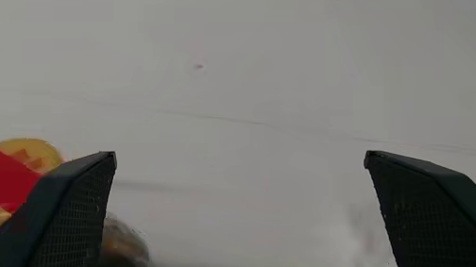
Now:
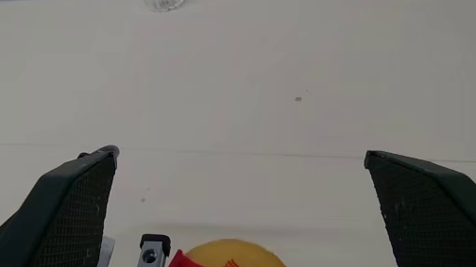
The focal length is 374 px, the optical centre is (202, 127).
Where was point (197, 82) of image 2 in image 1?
[108, 42]
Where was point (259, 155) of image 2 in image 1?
[151, 114]
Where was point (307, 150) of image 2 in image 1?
[194, 115]
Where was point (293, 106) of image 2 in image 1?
[191, 75]
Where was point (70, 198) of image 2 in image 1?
on the gripper
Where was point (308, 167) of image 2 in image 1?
[192, 129]
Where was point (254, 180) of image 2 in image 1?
[143, 136]
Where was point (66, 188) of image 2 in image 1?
on the gripper
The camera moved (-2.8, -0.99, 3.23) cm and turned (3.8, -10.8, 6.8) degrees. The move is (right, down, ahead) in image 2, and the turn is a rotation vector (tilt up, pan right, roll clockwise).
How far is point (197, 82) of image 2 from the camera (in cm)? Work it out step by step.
Match in image 1: (108, 42)
Lens distortion: small
Without the rotation = (108, 42) rotated by (-3.8, 10.8, -6.8) degrees = (173, 77)
Disparity in x = 173 − 197 = -24 px
Pixels from centre = 173 − 202 = -29 px
Depth = (focal length × move right − pixels from centre × move ahead) / disparity = (374 × (-2.8) − (-29) × 3.23) / (-24) = (-1047.2 − (-93.67)) / (-24) = -953.53 / (-24) = 39.7 cm
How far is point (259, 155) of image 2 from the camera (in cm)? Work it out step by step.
Match in image 1: (151, 114)
Lens distortion: small
Without the rotation = (151, 114) rotated by (-3.8, 10.8, -6.8) degrees = (222, 141)
Disparity in x = 222 − 259 = -37 px
Pixels from centre = 222 − 202 = 20 px
Depth = (focal length × move right − pixels from centre × move ahead) / disparity = (374 × (-2.8) − 20 × 3.23) / (-37) = (-1047.2 − 64.6) / (-37) = -1111.8 / (-37) = 30.0 cm
